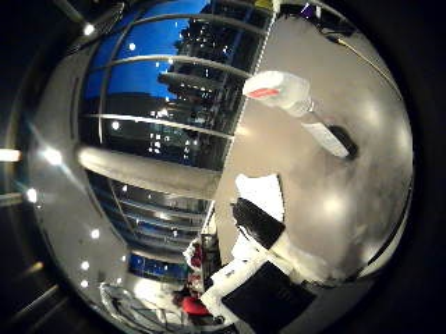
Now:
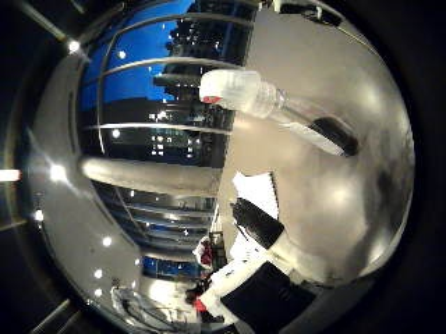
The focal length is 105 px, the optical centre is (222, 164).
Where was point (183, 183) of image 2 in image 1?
[179, 182]
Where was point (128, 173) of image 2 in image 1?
[125, 166]
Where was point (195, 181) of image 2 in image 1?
[191, 182]
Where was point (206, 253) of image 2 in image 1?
[197, 255]
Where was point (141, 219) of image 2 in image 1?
[131, 215]
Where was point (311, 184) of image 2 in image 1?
[316, 184]
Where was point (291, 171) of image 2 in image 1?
[298, 173]
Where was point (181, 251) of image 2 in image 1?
[169, 251]
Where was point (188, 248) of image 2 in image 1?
[177, 249]
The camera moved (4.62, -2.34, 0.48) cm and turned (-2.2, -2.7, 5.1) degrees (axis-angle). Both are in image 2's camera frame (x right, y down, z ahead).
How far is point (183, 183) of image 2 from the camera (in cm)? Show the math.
Match in image 1: (179, 182)
Lens distortion: small
Without the rotation = (179, 182) rotated by (2.2, 2.7, -5.1) degrees = (186, 181)
Disparity in x = 186 - 183 = 3 px, too small to triangulate
Depth by eye ≈ 177.8 cm
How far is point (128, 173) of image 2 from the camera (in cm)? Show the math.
Match in image 1: (125, 166)
Lens distortion: too large to triangulate
Depth by eye ≈ 155.1 cm
